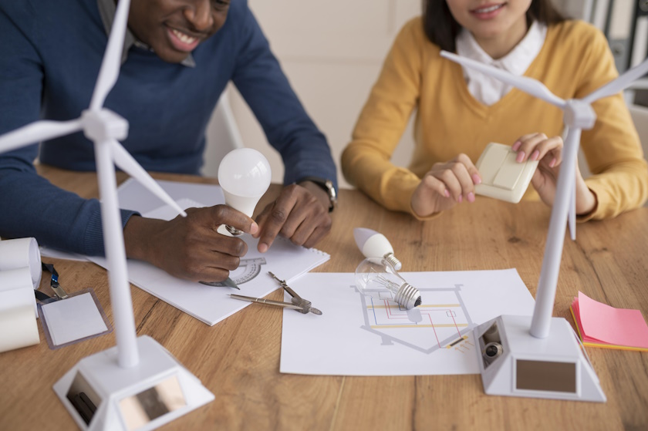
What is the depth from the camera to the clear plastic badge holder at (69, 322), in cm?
81.1
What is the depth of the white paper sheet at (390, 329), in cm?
81.1
